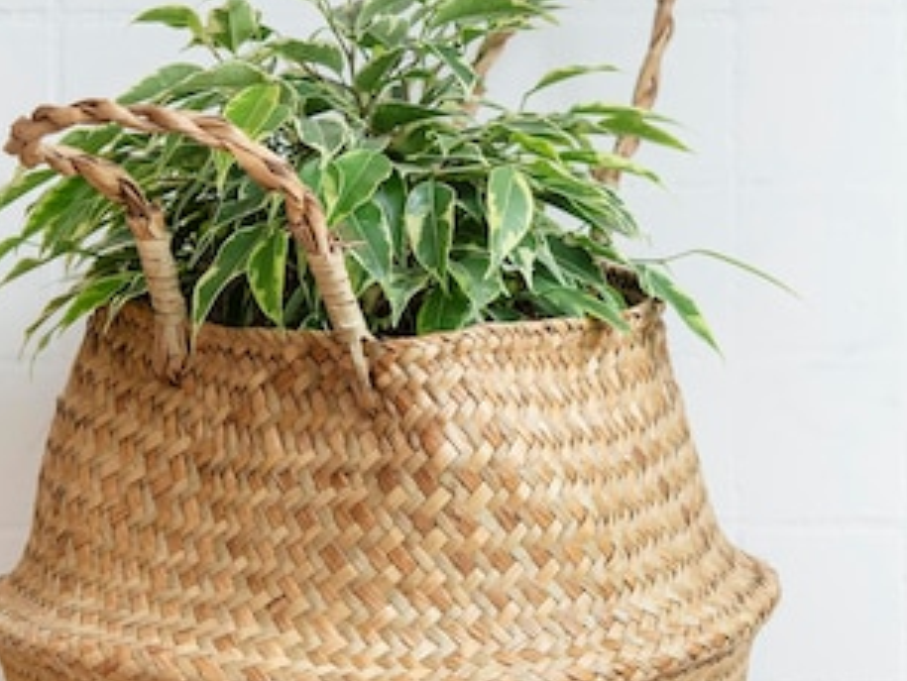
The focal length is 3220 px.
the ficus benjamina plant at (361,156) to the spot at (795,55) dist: 0.3 m
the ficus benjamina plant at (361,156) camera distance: 1.1 m
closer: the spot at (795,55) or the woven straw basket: The woven straw basket
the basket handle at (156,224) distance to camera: 1.1 m
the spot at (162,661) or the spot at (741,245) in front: The spot at (162,661)
